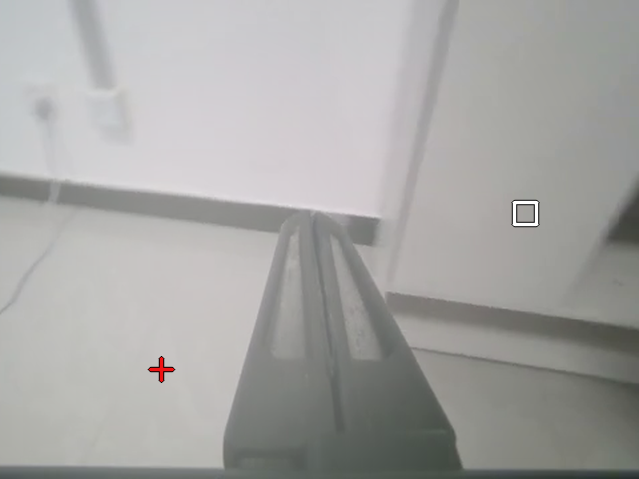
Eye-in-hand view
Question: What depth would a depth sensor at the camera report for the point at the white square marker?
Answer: 50.0 cm.

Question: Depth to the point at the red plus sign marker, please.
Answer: 61.8 cm.

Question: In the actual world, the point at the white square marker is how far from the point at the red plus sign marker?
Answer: 52.0 cm.

